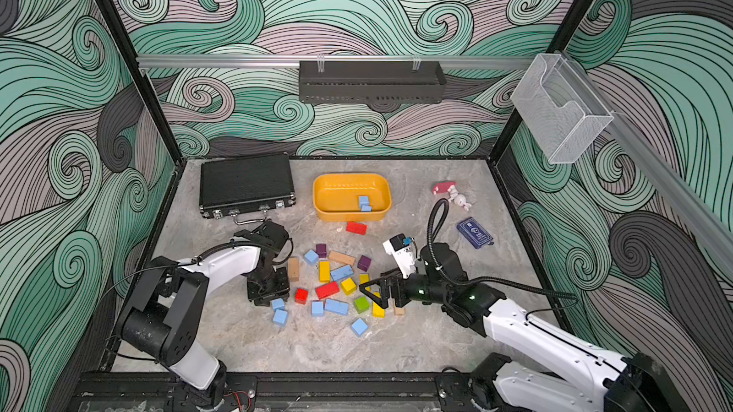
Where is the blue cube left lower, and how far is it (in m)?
(280, 317), 0.840 m
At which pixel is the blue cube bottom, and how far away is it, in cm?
(359, 327), 82.4 cm
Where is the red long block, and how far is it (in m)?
(330, 288), 0.911 m
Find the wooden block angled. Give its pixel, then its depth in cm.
(333, 255), 97.6 cm
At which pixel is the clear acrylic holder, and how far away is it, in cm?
(559, 107), 80.2 cm
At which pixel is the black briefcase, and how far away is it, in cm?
(220, 185), 106.8 cm
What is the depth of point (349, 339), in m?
0.830
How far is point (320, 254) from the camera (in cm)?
95.3
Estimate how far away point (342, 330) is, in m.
0.843
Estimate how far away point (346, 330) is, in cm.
84.3
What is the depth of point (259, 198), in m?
1.032
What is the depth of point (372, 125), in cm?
117.9
